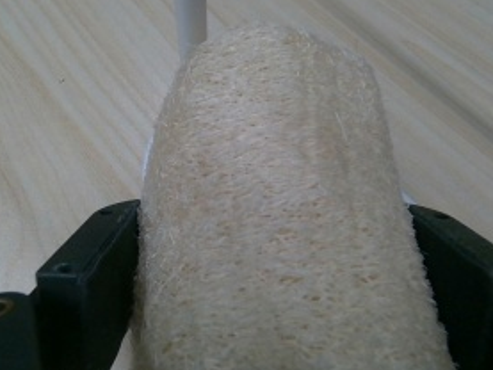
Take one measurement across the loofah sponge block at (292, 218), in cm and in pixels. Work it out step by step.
True size ≈ 5.8 cm
Edge pixels: (141, 218), (408, 218)
Size in the image = 408 - 141 = 267 px
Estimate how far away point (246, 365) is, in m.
0.06
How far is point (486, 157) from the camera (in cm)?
14.7
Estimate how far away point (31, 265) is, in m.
0.12
